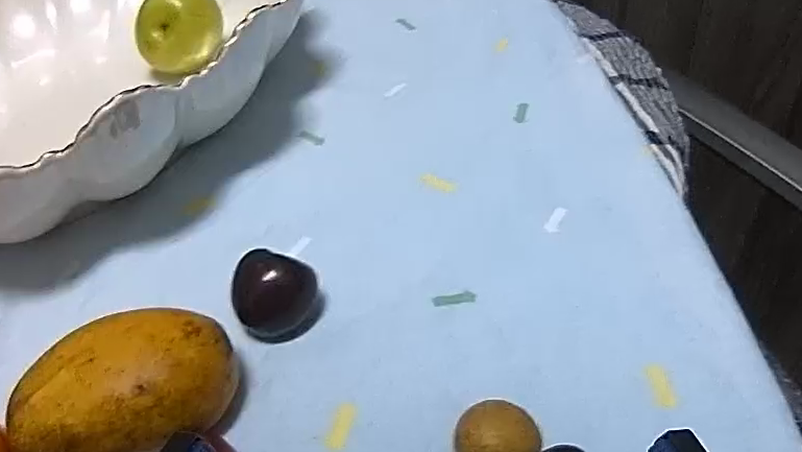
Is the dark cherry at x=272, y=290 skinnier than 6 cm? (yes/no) yes
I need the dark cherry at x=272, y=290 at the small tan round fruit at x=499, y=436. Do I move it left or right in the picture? right
